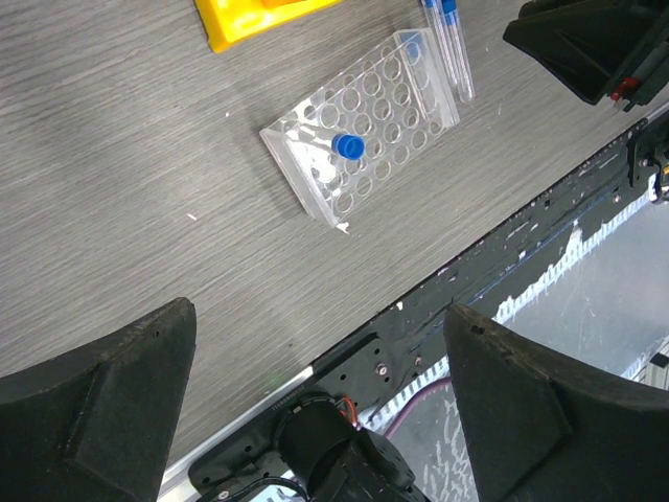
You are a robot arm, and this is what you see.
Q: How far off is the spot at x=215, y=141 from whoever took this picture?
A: About 28.8 cm.
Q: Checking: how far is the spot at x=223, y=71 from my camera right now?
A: About 27.6 cm.
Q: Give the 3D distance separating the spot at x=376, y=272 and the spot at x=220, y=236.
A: About 15.1 cm.
